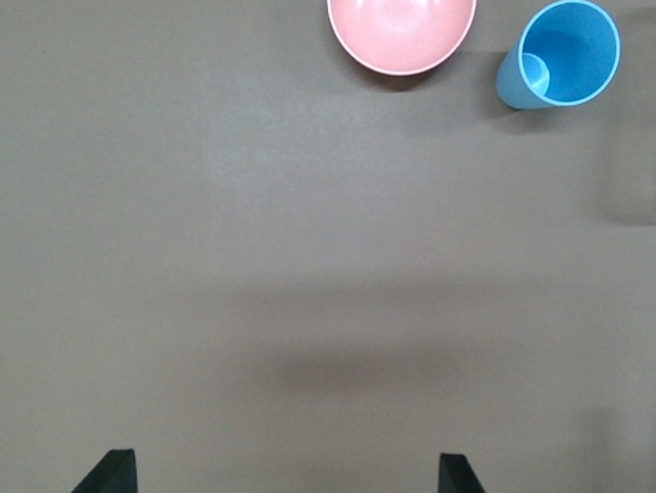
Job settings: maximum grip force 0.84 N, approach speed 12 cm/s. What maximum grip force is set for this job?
The maximum grip force is set to 0.84 N.
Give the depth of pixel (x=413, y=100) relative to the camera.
53.5 centimeters
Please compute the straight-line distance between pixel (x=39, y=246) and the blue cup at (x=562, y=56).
56.8 centimeters
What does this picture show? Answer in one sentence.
A pink bowl and a blue cup sit near the top of a plain grey surface, with two dark gripper tips at the bottom edge.
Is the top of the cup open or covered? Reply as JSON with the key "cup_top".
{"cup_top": "open"}
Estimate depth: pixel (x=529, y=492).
57.8 centimeters
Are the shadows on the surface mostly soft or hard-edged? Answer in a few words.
Mostly soft and diffuse
